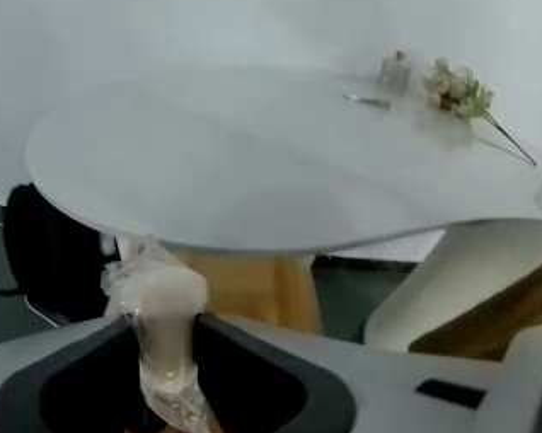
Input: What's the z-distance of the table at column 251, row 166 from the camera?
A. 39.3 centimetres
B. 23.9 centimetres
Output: B.
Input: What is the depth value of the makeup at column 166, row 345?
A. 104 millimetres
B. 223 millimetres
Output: A.
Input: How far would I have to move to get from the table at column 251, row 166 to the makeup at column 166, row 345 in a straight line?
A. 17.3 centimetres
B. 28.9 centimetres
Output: A.
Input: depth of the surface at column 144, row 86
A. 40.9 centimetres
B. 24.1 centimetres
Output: A.
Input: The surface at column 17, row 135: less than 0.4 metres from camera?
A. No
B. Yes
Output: A.
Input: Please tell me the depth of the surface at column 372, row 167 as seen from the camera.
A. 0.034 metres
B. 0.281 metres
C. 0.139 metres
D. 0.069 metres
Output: B.
